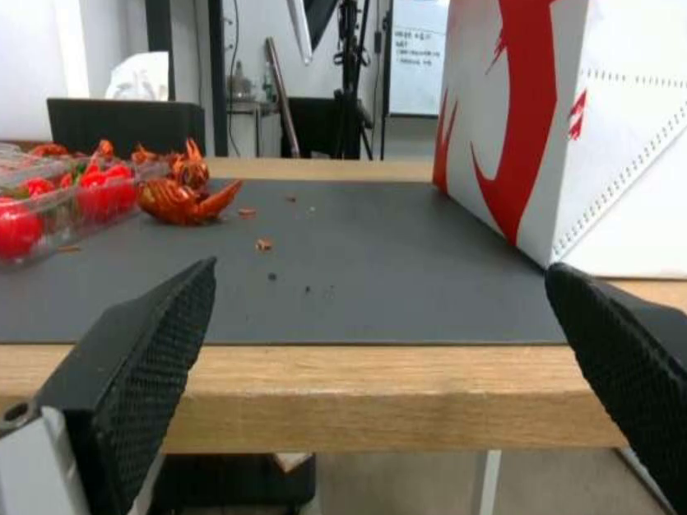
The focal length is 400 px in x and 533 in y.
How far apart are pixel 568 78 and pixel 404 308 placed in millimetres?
150

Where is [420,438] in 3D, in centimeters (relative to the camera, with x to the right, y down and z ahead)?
(3.1, 5.4, 15.9)

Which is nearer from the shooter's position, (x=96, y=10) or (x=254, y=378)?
(x=254, y=378)

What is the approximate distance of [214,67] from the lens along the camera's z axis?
1.379 metres

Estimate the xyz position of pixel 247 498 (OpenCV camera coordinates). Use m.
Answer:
(-0.268, 0.507, 1.119)

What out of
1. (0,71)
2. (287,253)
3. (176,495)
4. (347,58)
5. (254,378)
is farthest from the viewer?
(347,58)

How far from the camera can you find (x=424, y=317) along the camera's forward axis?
20.6cm

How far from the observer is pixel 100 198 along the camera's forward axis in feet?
1.051

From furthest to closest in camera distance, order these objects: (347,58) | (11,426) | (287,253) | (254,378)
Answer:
(347,58)
(287,253)
(254,378)
(11,426)

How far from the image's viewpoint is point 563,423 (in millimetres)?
158

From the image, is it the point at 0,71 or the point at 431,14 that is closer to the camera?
the point at 0,71

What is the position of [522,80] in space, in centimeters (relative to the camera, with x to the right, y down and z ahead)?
(13.2, -9.7, 28.9)

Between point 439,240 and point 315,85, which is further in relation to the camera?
point 315,85

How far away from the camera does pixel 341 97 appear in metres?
2.137

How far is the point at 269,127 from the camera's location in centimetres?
233.4

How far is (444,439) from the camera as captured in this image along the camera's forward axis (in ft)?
0.524

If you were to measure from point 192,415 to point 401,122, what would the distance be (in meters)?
2.760

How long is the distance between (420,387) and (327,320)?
62 millimetres

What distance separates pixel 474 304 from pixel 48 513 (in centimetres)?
20.0

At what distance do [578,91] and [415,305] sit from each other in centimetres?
14.0

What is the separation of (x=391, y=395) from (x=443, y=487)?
1.182m

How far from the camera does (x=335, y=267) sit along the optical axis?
0.267 m

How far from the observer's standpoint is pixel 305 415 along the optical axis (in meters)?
0.157
